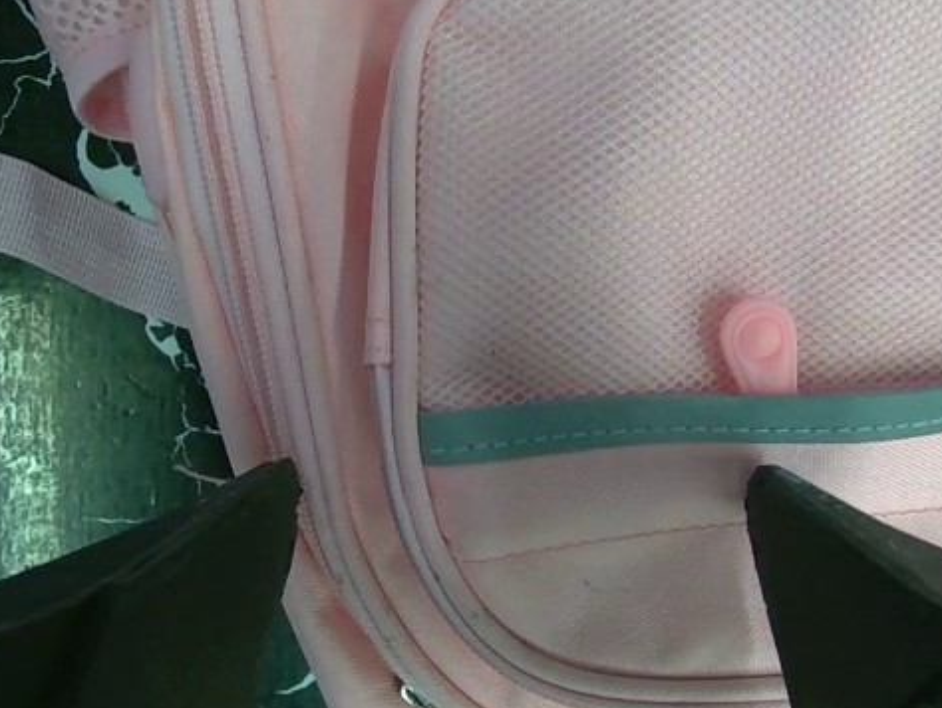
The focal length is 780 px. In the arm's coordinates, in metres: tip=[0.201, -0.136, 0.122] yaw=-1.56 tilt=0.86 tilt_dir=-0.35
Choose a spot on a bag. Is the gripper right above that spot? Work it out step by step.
Bag: pixel (591, 207)
Spot straight below the gripper: (519, 479)
Gap right in the picture ≈ 0.010 m
Gap up in the picture ≈ 0.051 m
Picture right, in the arm's axes = (cos(yaw), sin(yaw)) = (cos(-1.56), sin(-1.56)) = (0.011, -1.000)
Picture up, in the arm's axes = (-sin(yaw), cos(yaw)) = (1.000, 0.011)
Move = gap right × picture right + gap up × picture up = 0.010 × (0.011, -1.000) + 0.051 × (1.000, 0.011) = (0.051, -0.009) m
New position = tip + move = (0.201, -0.136) + (0.051, -0.009) = (0.252, -0.145) m
Distance to move = √(0.051² + (-0.009)²) = 0.052 m
Lined up (within 0.02 m)? 0.052 ≥ 0.02, so no
